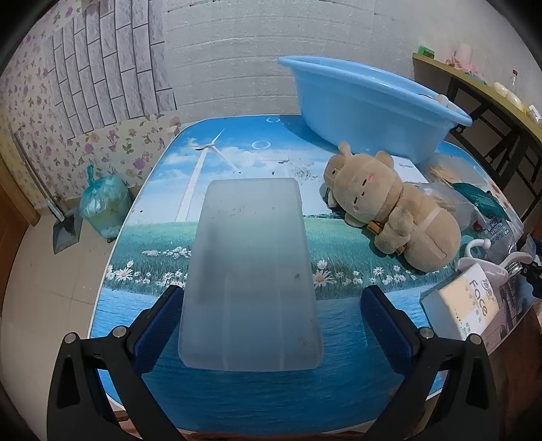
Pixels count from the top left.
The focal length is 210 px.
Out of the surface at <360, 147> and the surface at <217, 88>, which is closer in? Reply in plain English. The surface at <360, 147>, I think.
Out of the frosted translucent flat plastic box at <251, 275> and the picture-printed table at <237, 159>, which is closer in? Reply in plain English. The frosted translucent flat plastic box, I think.
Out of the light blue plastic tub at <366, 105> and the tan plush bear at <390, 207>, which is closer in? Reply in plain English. The tan plush bear, I think.
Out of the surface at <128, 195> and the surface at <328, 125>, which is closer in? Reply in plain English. The surface at <328, 125>, I think.
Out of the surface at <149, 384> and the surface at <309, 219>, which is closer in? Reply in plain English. The surface at <149, 384>, I think.
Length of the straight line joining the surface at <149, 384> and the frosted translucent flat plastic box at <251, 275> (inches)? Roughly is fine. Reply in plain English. Close to 4 inches.
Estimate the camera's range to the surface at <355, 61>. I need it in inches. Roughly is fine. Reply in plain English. About 20 inches.
